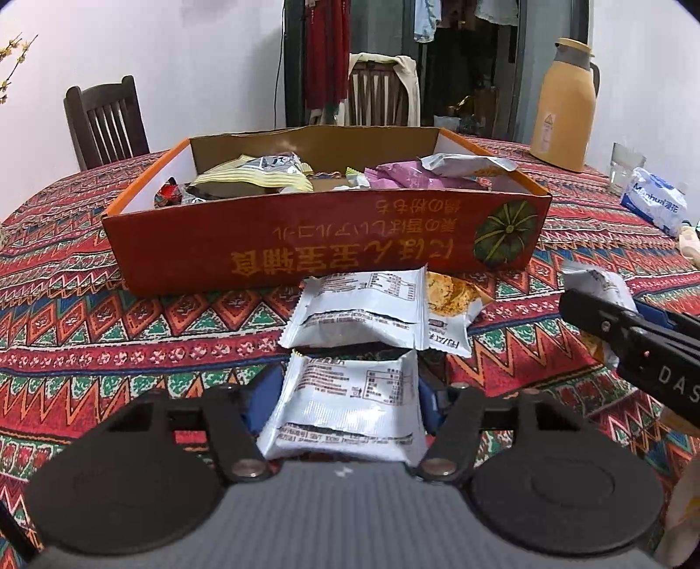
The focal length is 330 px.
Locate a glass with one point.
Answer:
[626, 166]

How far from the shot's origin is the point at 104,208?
36.2 centimetres

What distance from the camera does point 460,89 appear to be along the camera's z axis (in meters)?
3.116

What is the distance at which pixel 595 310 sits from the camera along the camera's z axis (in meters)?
0.127

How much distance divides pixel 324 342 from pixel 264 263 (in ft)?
0.233

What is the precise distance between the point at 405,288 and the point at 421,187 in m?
0.101

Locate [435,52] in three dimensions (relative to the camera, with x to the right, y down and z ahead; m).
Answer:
(0.963, -2.566, 2.714)

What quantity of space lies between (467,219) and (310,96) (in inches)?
58.72

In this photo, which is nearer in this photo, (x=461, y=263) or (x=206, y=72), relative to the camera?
(x=461, y=263)

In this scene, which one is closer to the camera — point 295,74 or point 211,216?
point 211,216

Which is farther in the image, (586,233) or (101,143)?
(101,143)

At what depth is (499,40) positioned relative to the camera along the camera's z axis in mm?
2691

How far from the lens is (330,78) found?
1.289 meters

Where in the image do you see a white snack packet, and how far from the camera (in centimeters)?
[350, 403], 13.8 centimeters

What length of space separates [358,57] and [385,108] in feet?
1.031

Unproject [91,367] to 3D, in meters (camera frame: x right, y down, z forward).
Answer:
(-0.165, 0.049, 0.161)

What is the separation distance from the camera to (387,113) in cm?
151.2

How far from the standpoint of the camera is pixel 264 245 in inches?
7.93

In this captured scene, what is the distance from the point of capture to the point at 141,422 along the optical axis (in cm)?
7.6

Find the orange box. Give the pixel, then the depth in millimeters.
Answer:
[323,254], 214 millimeters
